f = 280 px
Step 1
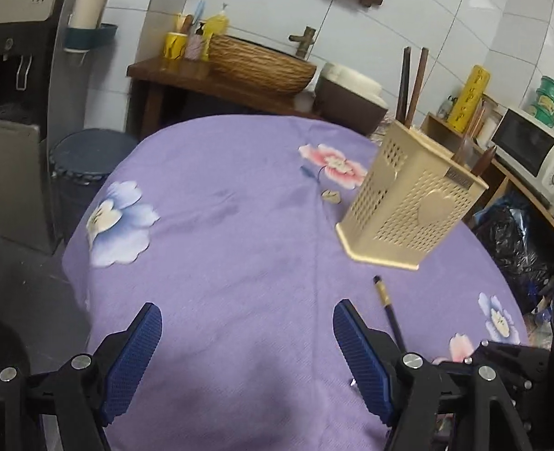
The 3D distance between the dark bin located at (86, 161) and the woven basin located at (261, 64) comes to 58.1 centimetres.
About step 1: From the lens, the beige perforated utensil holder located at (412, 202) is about 27.1 centimetres away.
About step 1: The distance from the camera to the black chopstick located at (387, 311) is 27.3 centimetres.
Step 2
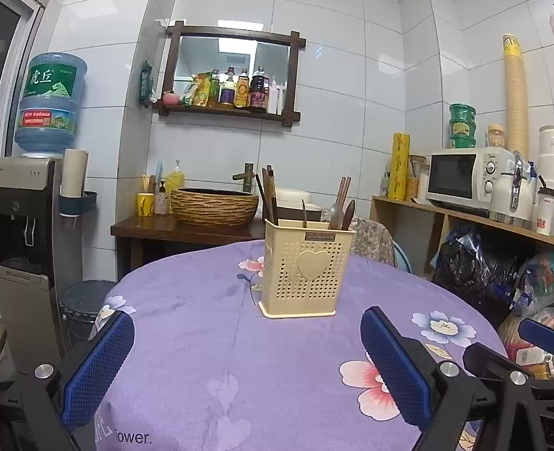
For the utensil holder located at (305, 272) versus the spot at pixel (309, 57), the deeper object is the spot at pixel (309, 57).
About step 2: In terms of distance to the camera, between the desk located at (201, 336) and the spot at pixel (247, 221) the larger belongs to the spot at pixel (247, 221).
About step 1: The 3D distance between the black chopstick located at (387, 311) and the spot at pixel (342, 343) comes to 19.7 centimetres.
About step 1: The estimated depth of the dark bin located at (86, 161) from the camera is 65.3 centimetres.
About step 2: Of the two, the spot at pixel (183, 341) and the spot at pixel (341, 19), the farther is the spot at pixel (341, 19).
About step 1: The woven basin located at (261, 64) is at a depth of 73.8 centimetres.
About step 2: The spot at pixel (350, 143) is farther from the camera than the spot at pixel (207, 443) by 134.8 centimetres.
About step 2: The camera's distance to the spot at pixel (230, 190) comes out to 146.7 centimetres.
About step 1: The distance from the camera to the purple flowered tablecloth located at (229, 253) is 24.9 centimetres.
